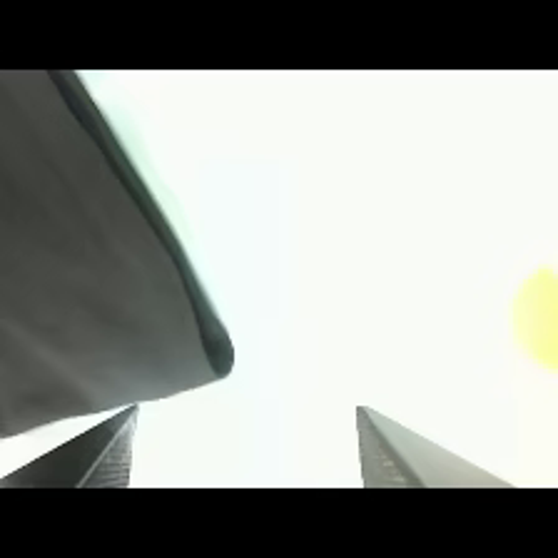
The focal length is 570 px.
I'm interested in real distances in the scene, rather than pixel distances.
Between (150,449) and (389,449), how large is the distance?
164 mm

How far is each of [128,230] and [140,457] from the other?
134 mm

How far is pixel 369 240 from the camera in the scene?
188 mm

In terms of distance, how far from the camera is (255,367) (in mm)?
238

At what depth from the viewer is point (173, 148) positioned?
20.0 cm

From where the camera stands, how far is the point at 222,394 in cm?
25.4

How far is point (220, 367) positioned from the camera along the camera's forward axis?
245mm

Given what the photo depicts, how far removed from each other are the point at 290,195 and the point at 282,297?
0.132 ft

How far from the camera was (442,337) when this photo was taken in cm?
19.6

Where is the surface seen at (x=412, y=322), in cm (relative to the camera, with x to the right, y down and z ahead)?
(5.9, 0.4, 19.8)

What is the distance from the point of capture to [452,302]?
0.618 ft

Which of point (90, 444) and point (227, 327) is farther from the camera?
point (227, 327)

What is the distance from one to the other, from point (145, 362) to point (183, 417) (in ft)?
0.109

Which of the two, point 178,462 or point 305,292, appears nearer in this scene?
point 305,292

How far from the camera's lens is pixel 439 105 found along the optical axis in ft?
0.524

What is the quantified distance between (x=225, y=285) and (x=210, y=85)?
7.3 centimetres

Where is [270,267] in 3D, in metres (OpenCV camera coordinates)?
(0.010, -0.016, 0.209)

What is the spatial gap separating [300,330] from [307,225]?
0.143ft

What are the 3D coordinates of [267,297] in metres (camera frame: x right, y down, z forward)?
(0.010, -0.005, 0.217)

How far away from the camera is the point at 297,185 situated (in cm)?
18.9
